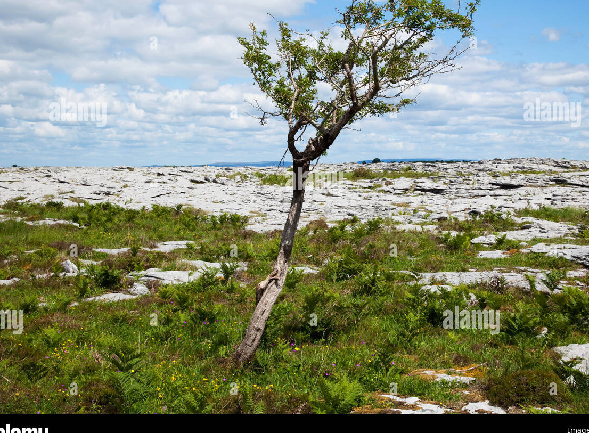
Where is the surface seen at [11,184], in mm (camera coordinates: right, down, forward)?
(-22139, -2527, 33612)

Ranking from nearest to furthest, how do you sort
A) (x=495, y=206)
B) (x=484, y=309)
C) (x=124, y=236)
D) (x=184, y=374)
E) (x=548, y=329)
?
(x=184, y=374)
(x=548, y=329)
(x=484, y=309)
(x=124, y=236)
(x=495, y=206)

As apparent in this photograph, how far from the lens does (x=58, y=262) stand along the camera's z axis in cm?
1407

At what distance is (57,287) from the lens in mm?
12103

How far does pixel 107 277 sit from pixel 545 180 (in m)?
38.9

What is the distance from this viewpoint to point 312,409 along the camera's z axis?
547 centimetres

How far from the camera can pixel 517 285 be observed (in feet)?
39.8

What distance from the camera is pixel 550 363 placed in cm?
692

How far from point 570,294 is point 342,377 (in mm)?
6668

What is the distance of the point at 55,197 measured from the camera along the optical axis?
29.0 meters

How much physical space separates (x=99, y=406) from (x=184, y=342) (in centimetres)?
275

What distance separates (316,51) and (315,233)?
1257 centimetres

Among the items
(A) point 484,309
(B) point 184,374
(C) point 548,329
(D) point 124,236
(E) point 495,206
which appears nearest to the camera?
(B) point 184,374

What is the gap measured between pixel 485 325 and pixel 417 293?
1769mm

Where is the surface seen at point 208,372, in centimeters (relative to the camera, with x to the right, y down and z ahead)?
(-145, 264, 718)

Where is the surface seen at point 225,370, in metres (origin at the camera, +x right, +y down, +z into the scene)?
(-1.16, 2.58, 7.11)

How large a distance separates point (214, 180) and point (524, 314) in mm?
37053

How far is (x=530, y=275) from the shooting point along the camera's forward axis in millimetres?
12411

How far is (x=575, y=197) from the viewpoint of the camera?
2816cm

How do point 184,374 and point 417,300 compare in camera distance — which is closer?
point 184,374

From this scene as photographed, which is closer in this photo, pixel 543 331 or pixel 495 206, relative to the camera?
pixel 543 331

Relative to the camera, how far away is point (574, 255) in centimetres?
1473

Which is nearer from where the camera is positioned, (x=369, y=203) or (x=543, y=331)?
(x=543, y=331)
